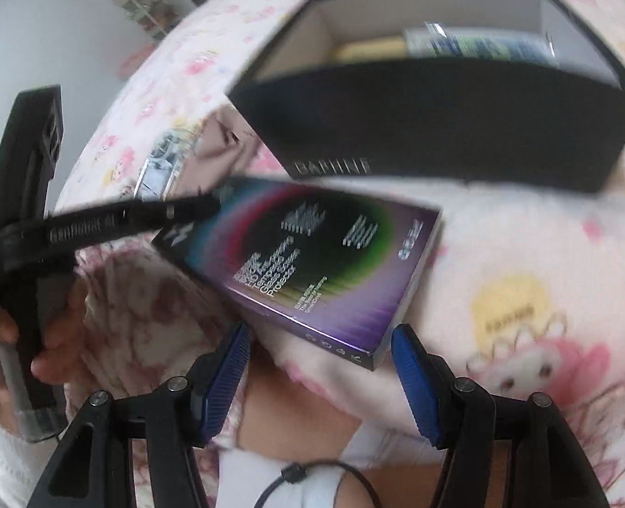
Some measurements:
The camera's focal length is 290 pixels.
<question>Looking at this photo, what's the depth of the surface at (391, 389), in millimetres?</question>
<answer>About 143 millimetres.</answer>
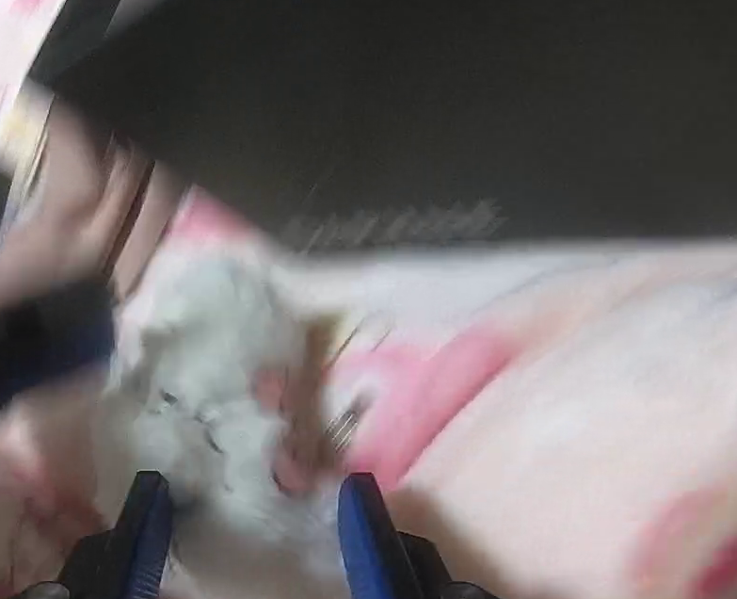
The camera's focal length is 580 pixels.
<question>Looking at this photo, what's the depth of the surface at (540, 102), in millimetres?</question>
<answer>About 105 millimetres.</answer>
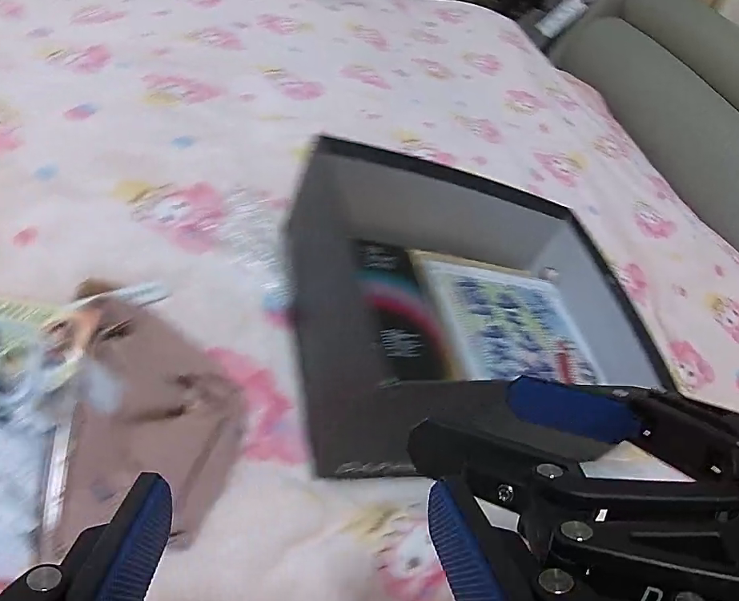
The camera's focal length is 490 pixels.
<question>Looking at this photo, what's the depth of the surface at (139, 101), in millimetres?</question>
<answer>About 460 millimetres.</answer>
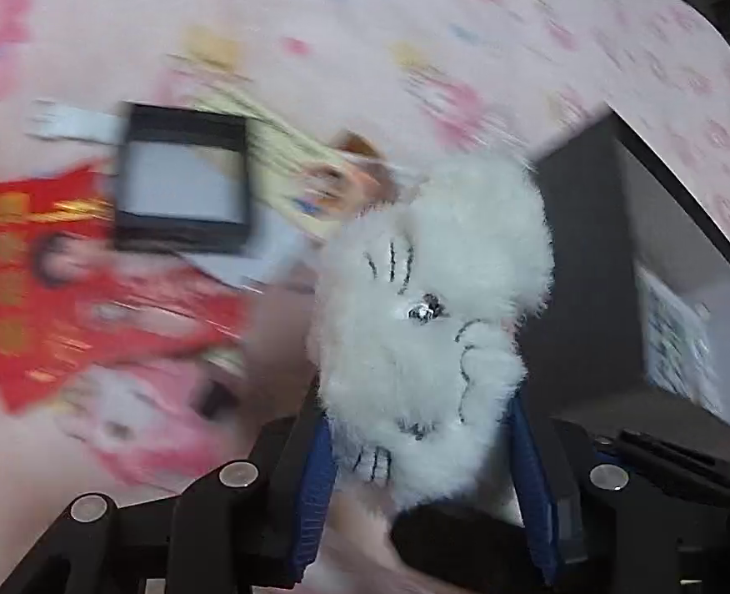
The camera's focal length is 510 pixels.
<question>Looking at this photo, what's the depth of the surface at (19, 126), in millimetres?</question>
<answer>About 187 millimetres.</answer>
